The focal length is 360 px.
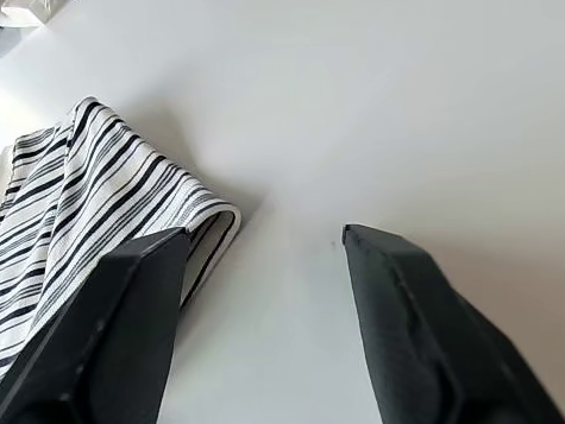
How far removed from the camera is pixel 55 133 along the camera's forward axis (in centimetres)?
20.8

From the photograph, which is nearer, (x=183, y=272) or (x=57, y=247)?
(x=183, y=272)

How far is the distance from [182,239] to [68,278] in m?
0.068

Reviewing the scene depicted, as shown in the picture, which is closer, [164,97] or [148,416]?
[148,416]

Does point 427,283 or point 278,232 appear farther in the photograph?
point 278,232

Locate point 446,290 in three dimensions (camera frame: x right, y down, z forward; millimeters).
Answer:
(29, 14, 65)

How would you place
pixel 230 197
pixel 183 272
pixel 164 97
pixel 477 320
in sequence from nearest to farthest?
pixel 477 320 → pixel 183 272 → pixel 230 197 → pixel 164 97

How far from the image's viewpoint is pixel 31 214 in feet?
0.608

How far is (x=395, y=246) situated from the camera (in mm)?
82

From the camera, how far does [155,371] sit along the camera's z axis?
7.9 cm

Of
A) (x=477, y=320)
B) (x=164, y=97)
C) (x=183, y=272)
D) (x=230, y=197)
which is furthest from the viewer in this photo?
(x=164, y=97)

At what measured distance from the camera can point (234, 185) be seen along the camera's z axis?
13.6 cm

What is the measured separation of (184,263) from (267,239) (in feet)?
0.087

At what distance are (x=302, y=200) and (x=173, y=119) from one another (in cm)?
9.6

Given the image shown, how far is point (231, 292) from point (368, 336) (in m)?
0.045

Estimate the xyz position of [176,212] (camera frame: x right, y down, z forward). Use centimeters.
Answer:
(-3.8, 0.0, 12.9)

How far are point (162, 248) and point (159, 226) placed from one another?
0.047 meters

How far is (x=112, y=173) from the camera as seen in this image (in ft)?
0.522

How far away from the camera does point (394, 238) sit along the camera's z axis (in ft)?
0.298

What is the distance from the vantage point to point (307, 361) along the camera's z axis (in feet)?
0.299

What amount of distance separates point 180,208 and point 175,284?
0.125ft

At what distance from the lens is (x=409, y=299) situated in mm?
64

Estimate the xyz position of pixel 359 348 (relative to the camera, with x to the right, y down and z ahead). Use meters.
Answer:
(0.019, 0.033, 0.088)
